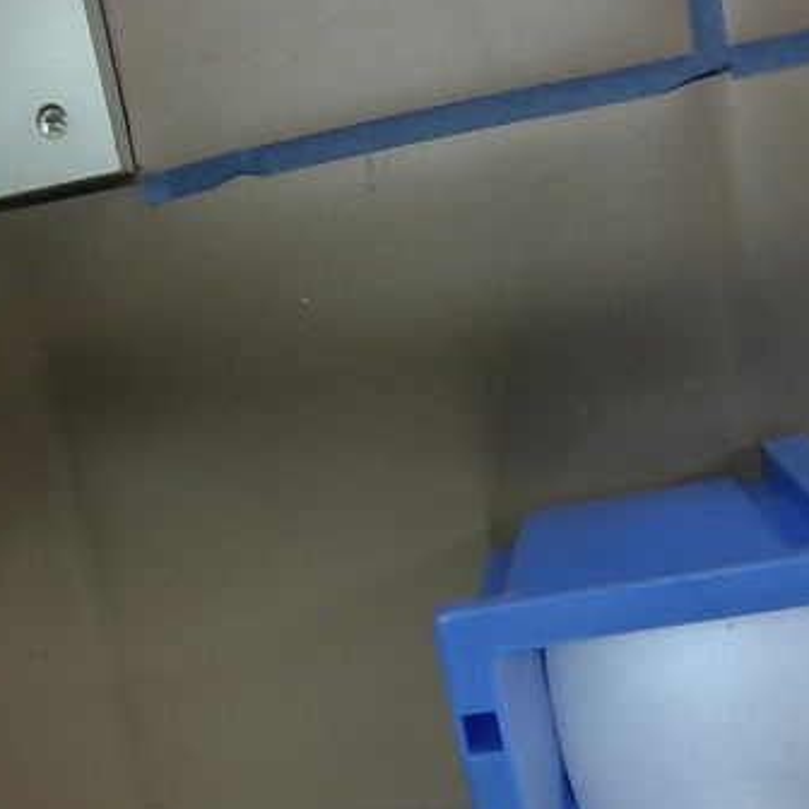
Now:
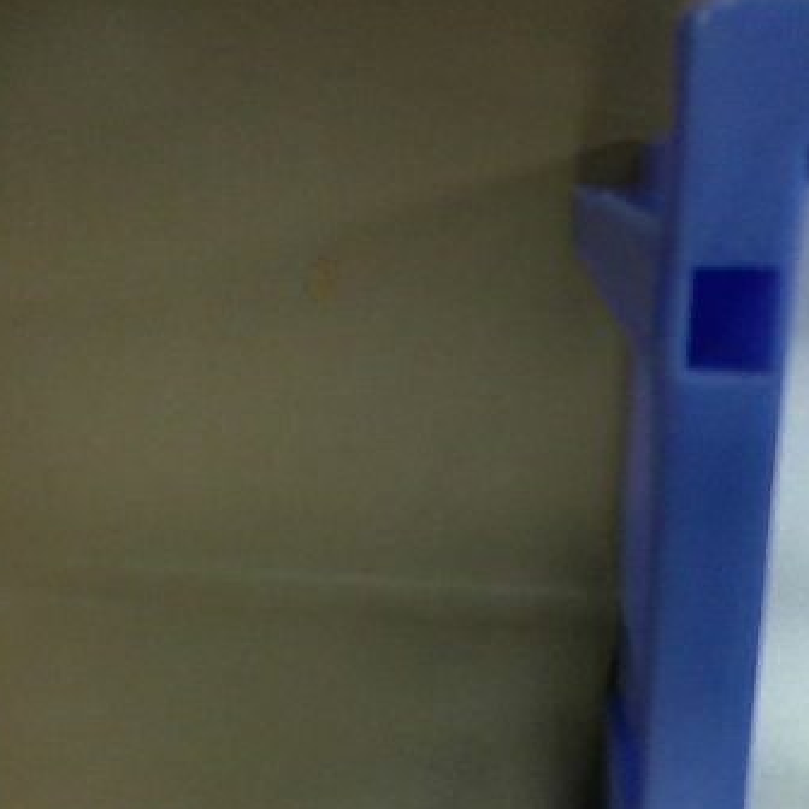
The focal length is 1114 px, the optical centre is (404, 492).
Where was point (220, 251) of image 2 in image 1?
[288, 617]
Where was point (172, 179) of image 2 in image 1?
[252, 581]
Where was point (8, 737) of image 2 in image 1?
out of view
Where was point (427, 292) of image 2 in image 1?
[416, 621]
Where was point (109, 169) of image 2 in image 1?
[215, 581]
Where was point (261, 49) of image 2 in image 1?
[291, 501]
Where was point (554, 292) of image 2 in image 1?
hidden
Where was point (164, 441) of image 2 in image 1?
[274, 735]
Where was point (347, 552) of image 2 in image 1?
[399, 786]
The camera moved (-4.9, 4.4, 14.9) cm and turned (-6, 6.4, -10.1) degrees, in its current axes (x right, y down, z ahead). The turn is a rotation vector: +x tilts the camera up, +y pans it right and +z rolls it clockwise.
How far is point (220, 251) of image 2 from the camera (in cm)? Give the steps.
Same point in image 1: (288, 617)
Lens distortion: small
Corrected for the turn = (288, 617) rotated by (6, -6.4, 10.1) degrees = (151, 468)
Parallax in y = 468 - 251 = 217 px
Pixels from centre = 468 - 492 = -24 px
Depth = (focal length * move down - pixels from centre * move ahead) / parallax = (1114 * 4.4 - (-24) * 14.9) / 217 = (4901.6 - (-357.6)) / 217 = 5259.2 / 217 = 24.2 cm
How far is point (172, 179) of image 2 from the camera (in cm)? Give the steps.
Same point in image 1: (252, 581)
Lens distortion: small
Corrected for the turn = (252, 581) rotated by (6, -6.4, 10.1) degrees = (120, 426)
Parallax in y = 426 - 179 = 247 px
Pixels from centre = 426 - 492 = -66 px
Depth = (focal length * move down - pixels from centre * move ahead) / parallax = (1114 * 4.4 - (-66) * 14.9) / 247 = (4901.6 - (-983.4)) / 247 = 5885 / 247 = 23.8 cm
